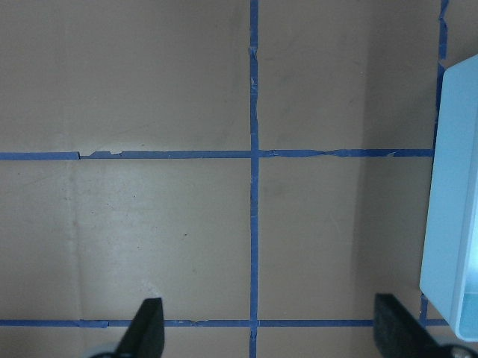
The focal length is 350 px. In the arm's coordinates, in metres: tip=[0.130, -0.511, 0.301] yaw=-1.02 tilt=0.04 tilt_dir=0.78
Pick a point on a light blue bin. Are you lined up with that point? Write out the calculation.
Light blue bin: pixel (449, 281)
Spot straight below the gripper: (252, 205)
Gap right in the image ≈ 0.222 m
Gap up in the image ≈ -0.081 m
Image right, in the arm's axes = (cos(yaw), sin(yaw)) = (cos(-1.02), sin(-1.02)) = (0.523, -0.852)
Image up, in the arm's axes = (-sin(yaw), cos(yaw)) = (0.852, 0.523)
Move = gap right × image right + gap up × image up = 0.222 × (0.523, -0.852) + (-0.081) × (0.852, 0.523) = (0.047, -0.232) m
New position = tip + move = (0.130, -0.511) + (0.047, -0.232) = (0.177, -0.743) m
Distance to move = √(0.047² + (-0.232)²) = 0.237 m
Lined up (within 0.02 m)? 0.237 ≥ 0.02, so no
